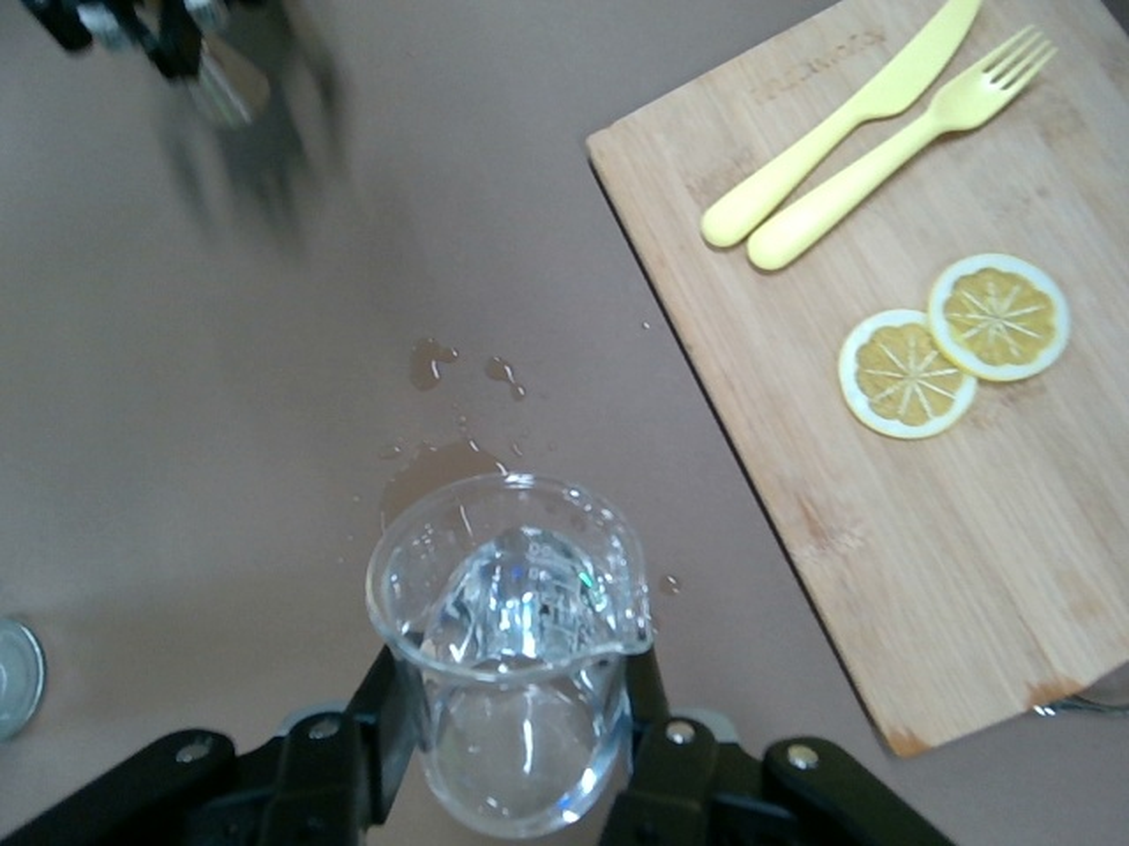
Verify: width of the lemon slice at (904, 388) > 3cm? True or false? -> true
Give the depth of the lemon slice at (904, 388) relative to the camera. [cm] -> 30.3cm from the camera.
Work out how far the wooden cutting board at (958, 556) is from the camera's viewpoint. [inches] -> Looks like 11.5in.
